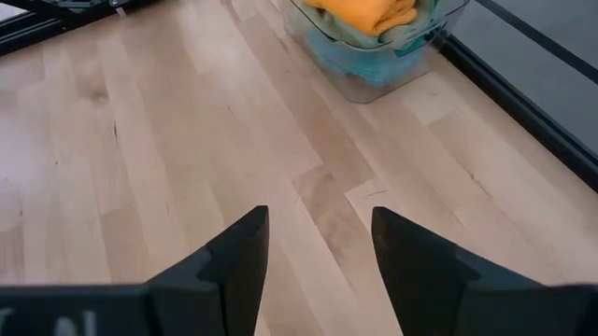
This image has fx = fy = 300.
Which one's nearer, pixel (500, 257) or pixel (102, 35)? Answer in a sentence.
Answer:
Comparing pixel (500, 257) and pixel (102, 35), the smaller distance from the camera belongs to pixel (500, 257).
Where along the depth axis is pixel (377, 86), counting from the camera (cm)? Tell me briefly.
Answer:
The distance from the camera to pixel (377, 86) is 42.3 cm.
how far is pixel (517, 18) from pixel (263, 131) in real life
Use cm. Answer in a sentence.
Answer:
Measured in 3D, the distance from pixel (263, 131) to pixel (517, 18) is 192.5 cm.
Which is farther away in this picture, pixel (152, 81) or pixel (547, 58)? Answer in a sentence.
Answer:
Depth comparison of pixel (152, 81) and pixel (547, 58): the farther is pixel (547, 58).
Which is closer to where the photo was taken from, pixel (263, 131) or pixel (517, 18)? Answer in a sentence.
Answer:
When pixel (263, 131) and pixel (517, 18) are compared by distance to the camera, the closer is pixel (263, 131).
